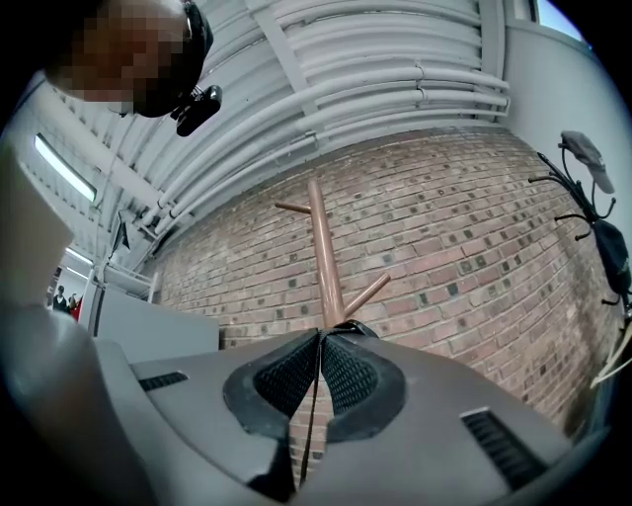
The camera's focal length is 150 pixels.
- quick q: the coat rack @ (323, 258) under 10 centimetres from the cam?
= no
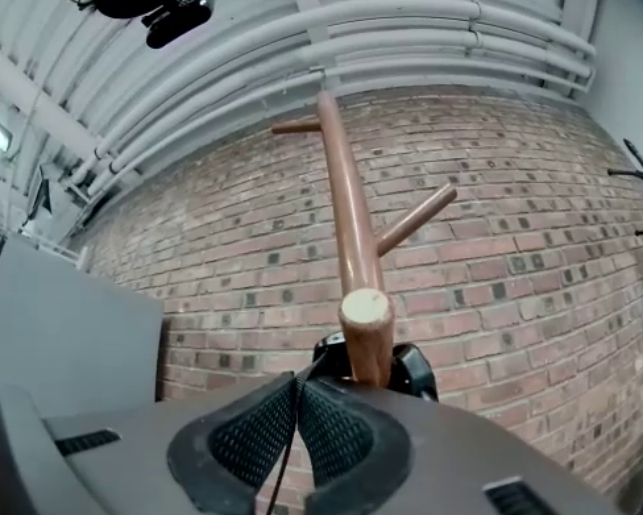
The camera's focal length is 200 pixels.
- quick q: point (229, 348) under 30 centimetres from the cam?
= no
